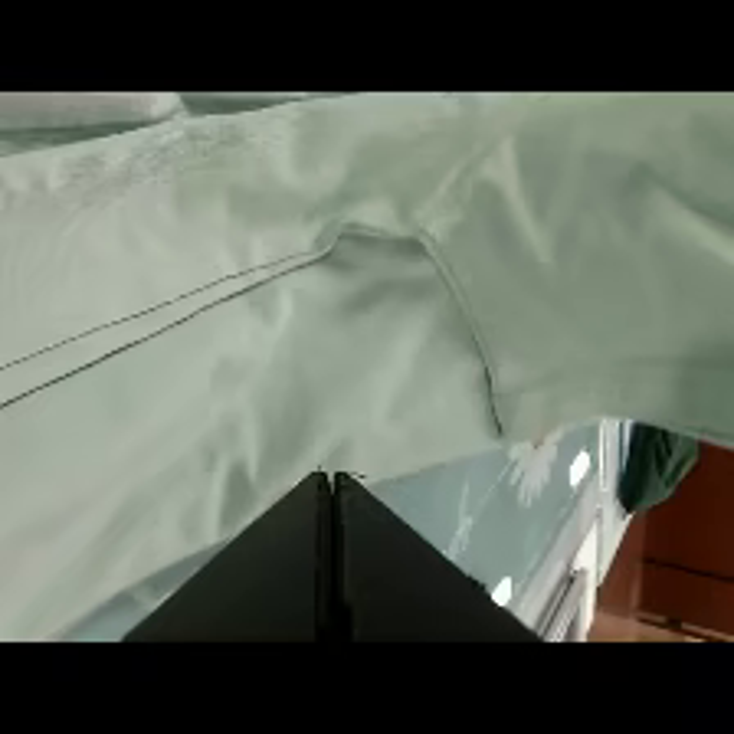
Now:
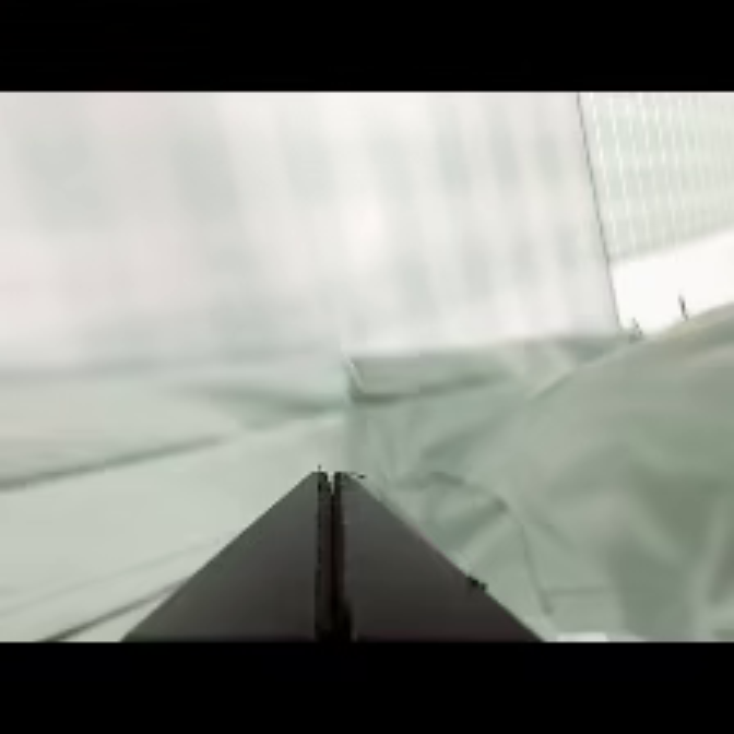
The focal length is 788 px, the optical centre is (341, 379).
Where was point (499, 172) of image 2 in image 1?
out of view
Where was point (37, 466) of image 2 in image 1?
out of view
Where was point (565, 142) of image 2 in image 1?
out of view
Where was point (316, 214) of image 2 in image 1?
out of view
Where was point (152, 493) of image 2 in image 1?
[58, 355]
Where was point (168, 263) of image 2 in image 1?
out of view
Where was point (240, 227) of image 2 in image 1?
out of view
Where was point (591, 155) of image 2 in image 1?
out of view
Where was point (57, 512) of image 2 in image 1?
out of view
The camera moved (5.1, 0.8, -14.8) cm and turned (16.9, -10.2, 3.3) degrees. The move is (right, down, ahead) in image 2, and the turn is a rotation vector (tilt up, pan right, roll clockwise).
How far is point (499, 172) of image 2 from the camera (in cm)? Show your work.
Match in image 1: out of view, so can't triangulate
Depth ≈ 61.5 cm
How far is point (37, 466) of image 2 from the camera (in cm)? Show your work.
Match in image 1: out of view, so can't triangulate
Depth ≈ 32.4 cm
